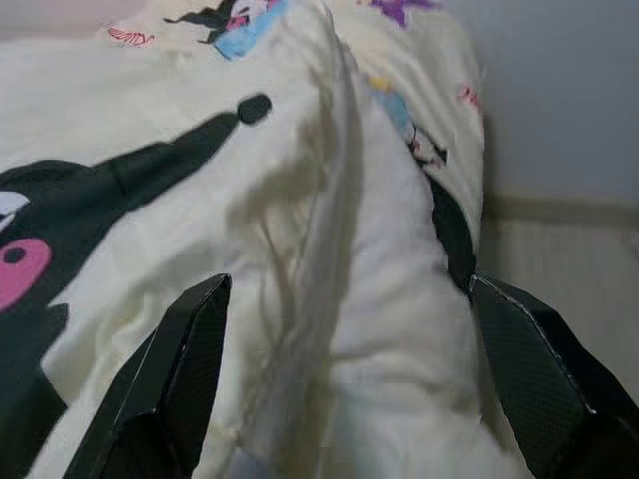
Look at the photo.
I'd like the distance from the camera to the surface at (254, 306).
6.9 in
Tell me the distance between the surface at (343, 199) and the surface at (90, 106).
8.4 in
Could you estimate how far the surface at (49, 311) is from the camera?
7.0 in
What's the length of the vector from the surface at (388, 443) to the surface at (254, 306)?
3.3 in
